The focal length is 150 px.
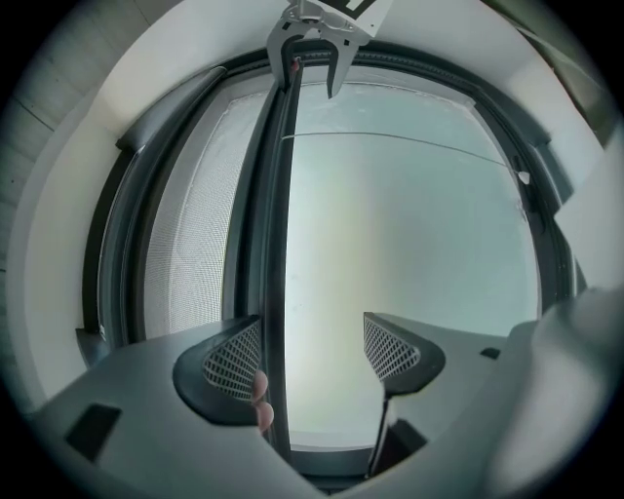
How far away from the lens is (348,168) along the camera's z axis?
7.77 inches

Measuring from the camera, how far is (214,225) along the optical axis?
204mm

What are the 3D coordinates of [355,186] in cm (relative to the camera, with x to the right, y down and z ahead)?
(5.8, -8.3, 18.9)

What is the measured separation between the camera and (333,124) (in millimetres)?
224

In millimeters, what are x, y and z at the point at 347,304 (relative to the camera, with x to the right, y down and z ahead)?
(39, 65, 158)

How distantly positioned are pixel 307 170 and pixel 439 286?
9.43 inches

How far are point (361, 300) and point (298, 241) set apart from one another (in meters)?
0.102

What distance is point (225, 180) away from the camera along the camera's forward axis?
0.222 m

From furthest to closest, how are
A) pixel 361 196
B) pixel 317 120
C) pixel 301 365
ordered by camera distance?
1. pixel 317 120
2. pixel 361 196
3. pixel 301 365

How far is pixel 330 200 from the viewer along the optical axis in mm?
189

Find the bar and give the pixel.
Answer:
[278, 293]

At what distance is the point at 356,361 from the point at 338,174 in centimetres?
24.2

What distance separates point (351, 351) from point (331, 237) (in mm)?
137

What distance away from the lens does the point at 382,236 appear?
0.558 feet

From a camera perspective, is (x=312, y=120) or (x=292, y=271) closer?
(x=292, y=271)

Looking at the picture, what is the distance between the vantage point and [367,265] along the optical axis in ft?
0.541

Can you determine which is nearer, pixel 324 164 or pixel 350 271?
pixel 350 271

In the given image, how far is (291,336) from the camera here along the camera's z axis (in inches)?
6.16
